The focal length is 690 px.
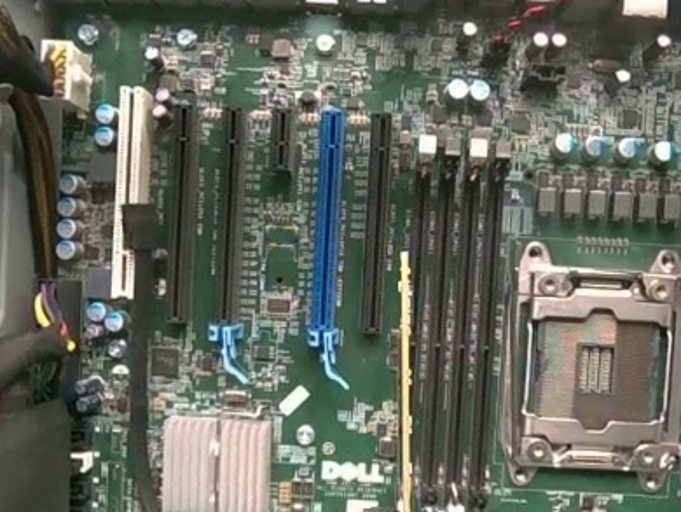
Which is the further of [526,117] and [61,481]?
[526,117]

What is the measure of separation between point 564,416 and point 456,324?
6.0 centimetres

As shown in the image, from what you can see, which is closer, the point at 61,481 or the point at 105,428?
the point at 61,481

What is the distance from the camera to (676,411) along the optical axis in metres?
0.282

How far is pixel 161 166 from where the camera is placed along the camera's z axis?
295 mm

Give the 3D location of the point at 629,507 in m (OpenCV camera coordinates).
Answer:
(0.124, 0.108, 0.283)

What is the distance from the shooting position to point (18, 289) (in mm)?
282

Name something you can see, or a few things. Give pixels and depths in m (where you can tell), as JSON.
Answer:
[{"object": "empty CPU socket", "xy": [594, 366], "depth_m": 0.283}, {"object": "ram", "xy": [407, 383]}]

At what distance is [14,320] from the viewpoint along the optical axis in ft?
0.910

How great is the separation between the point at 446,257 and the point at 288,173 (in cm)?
7.5

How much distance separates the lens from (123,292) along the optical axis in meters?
0.281

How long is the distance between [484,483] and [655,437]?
74 mm

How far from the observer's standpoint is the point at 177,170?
0.948ft

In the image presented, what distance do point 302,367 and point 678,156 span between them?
182mm

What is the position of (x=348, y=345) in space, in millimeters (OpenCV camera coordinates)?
(4, 38, 291)

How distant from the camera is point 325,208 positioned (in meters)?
0.286

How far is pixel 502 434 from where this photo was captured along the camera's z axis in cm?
28.5
